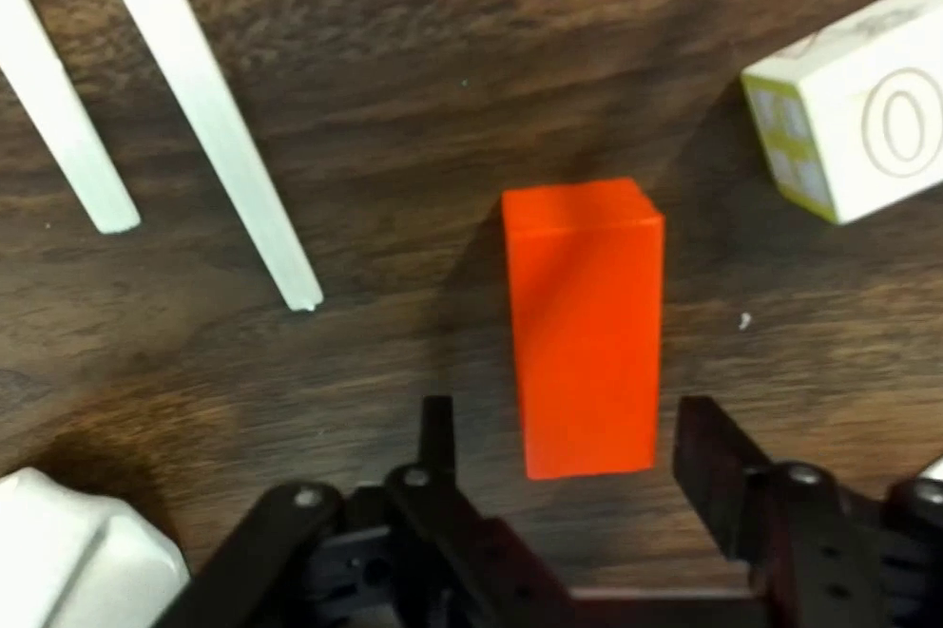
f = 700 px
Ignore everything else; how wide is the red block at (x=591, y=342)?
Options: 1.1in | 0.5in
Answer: 1.1in
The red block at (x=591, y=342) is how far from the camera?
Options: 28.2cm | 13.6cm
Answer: 13.6cm
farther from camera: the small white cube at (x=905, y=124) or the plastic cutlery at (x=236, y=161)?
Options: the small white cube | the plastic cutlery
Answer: the plastic cutlery
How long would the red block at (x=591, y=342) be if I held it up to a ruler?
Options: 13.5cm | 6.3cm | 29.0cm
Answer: 6.3cm
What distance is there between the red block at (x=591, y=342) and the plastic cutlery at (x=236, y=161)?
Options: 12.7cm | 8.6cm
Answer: 8.6cm
